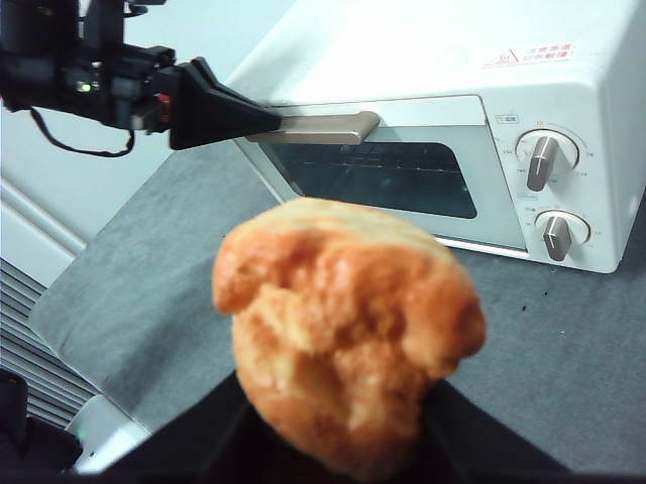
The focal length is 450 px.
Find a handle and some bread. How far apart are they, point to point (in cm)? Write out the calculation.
Handle: at (335, 128), depth ≈ 34.0 cm
Bread: at (355, 310), depth ≈ 7.6 cm
Offset in the image plane ≈ 9.6 cm
Depth offset = 34.0 - 7.6 = 26.4 cm
Distance = √(offset in the image plane² + depth offset²) = √(9.6² + 26.4²) = 28.1 cm
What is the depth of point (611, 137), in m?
0.263
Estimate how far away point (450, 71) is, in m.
0.294
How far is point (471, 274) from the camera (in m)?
0.433
